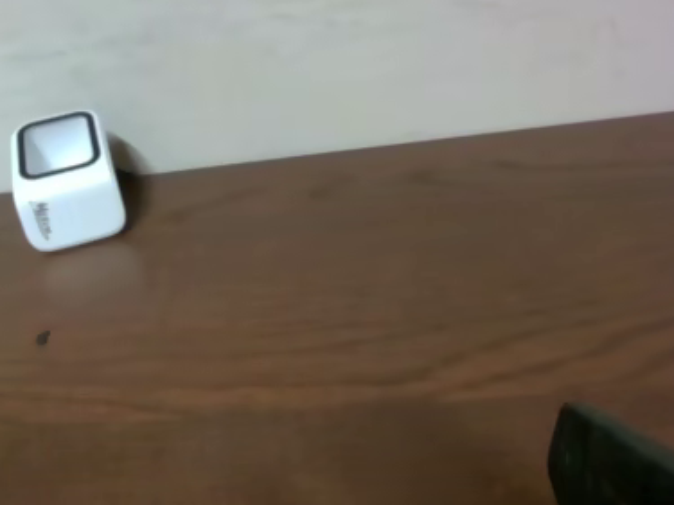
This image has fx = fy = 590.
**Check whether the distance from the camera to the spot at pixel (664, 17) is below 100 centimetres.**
Yes.

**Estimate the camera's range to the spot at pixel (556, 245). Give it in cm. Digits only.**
43.3

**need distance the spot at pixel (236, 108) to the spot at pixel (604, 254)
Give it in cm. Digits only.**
34.6

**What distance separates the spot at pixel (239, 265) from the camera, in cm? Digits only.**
44.2

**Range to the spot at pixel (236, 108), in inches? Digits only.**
22.4

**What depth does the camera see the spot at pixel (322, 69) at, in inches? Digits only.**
21.9

